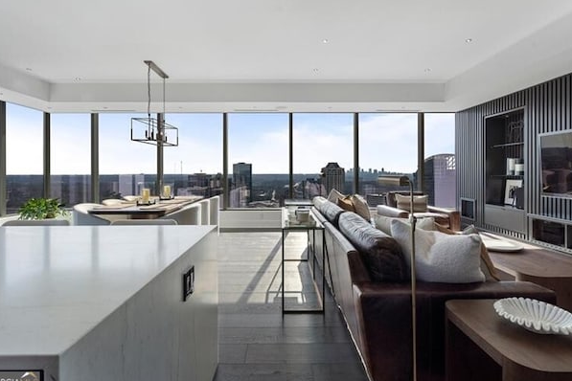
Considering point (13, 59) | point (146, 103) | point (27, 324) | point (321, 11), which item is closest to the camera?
point (27, 324)

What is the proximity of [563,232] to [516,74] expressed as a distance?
225 cm

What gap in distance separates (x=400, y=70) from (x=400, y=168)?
2.62m

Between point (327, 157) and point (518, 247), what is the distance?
4.55m

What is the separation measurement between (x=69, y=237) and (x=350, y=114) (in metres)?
6.87

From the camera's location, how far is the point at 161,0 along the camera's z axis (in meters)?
3.50

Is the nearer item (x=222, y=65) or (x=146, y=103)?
(x=222, y=65)

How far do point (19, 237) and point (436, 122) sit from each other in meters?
7.84

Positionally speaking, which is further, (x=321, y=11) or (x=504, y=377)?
(x=321, y=11)

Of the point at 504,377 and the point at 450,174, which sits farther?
the point at 450,174

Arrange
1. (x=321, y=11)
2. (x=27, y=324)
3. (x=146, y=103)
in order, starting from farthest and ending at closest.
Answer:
1. (x=146, y=103)
2. (x=321, y=11)
3. (x=27, y=324)

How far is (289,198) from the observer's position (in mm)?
7842

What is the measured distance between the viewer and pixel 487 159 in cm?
638

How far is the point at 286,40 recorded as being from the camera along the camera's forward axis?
14.9 ft

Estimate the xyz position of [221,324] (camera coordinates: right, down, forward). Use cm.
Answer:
(-53, 109, 278)

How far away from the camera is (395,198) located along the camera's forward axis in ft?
22.8

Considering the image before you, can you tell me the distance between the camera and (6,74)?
18.0 ft

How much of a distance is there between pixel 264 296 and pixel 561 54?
14.5 feet

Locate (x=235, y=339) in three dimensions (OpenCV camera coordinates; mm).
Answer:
(-376, 1103, 2518)

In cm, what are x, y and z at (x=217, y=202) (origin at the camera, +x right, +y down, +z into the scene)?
(-138, 24, 677)

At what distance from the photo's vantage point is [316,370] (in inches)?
83.7

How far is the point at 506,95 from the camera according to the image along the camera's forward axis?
572 cm

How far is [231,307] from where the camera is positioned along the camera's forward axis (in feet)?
10.2
